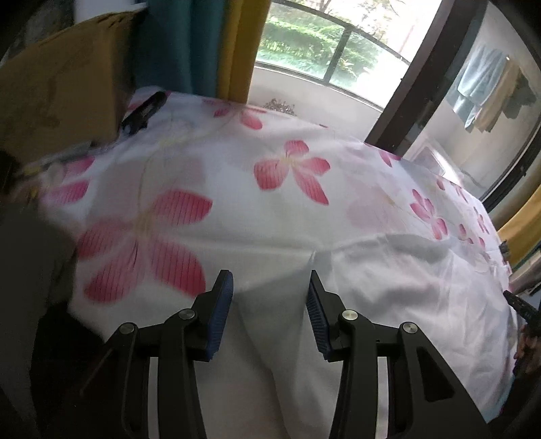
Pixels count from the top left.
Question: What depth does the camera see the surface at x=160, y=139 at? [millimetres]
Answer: 178 millimetres.

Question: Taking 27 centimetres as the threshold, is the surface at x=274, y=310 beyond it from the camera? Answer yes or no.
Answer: No.

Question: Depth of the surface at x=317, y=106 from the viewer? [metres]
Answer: 1.500 metres.

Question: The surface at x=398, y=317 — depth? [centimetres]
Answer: 14.0 centimetres.

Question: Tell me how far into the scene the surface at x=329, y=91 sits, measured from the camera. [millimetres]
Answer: 1390 millimetres.

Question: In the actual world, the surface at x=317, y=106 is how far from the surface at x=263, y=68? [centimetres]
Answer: 54.5 centimetres.

